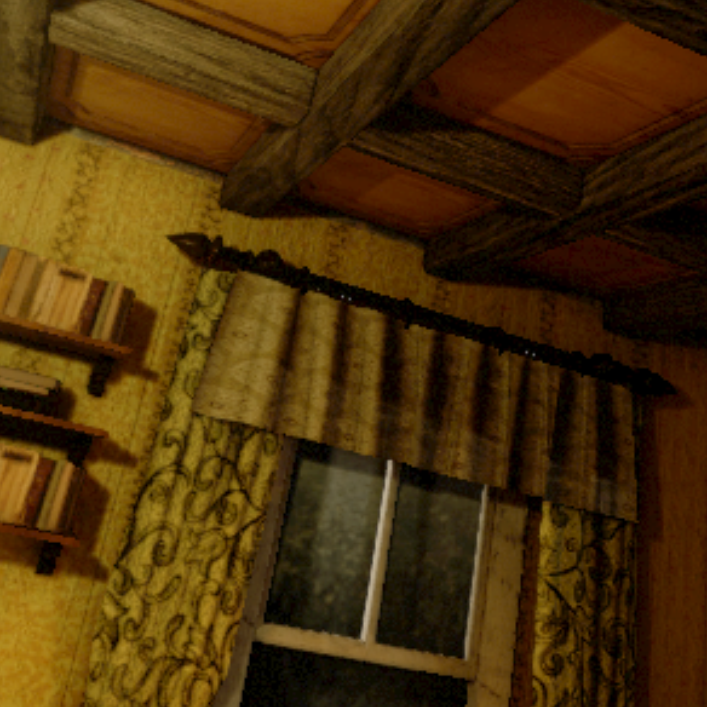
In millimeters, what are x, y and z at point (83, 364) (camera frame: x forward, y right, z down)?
(2488, -891, 28)

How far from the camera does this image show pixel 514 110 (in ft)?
6.61

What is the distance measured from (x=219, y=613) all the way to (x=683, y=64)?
1.95m

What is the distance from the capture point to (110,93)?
2258 millimetres

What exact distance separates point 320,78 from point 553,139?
26.4 inches

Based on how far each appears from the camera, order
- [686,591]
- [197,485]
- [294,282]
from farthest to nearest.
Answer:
[686,591]
[294,282]
[197,485]

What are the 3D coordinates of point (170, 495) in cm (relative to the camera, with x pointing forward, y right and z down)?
(240, -57, 42)

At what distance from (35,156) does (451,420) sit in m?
1.70

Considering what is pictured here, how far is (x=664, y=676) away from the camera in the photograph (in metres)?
3.33

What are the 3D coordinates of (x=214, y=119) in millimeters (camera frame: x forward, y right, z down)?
(2330, -442, -742)

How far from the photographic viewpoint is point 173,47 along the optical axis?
179 cm

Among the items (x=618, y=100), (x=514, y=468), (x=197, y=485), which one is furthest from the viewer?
(x=514, y=468)

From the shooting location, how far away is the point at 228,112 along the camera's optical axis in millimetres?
2265

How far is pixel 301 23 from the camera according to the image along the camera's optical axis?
1.76 metres

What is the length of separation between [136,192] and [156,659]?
148 centimetres

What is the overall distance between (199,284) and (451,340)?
922 millimetres

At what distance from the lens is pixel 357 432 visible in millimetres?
2653

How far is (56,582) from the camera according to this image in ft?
7.90

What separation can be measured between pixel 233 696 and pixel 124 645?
46cm

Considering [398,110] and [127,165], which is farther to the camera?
[127,165]

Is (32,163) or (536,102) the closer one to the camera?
(536,102)

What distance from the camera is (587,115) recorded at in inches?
78.2
